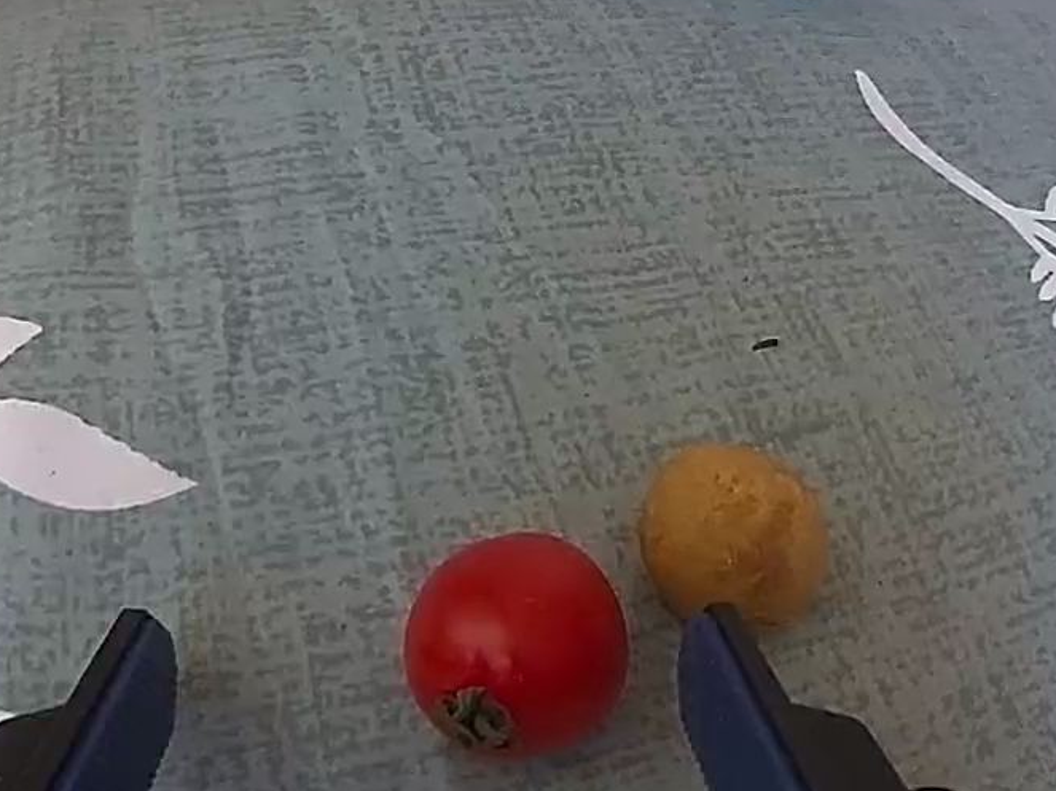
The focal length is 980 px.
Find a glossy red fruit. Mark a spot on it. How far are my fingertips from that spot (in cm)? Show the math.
Where the fingertips would meet: at (424, 627), depth ~ 13.1 cm
Glossy red fruit: at (512, 645), depth ~ 11.2 cm
Forward = object depth - fingertip depth = 11.2 - 13.1 = -1.9 cm
Right of the fingertips ~ 1.0 cm
Down from the fingertips ~ -0.3 cm
Total distance = sqrt(forward**2 + right**2 + down**2) = sqrt((-1.9)**2 + 1.0**2 + (-0.3)**2) = 2.2 cm
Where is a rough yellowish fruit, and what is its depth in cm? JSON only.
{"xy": [733, 524], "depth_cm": 12.6}
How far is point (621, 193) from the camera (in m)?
0.20
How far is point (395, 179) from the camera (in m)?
0.19
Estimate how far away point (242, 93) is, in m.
0.21
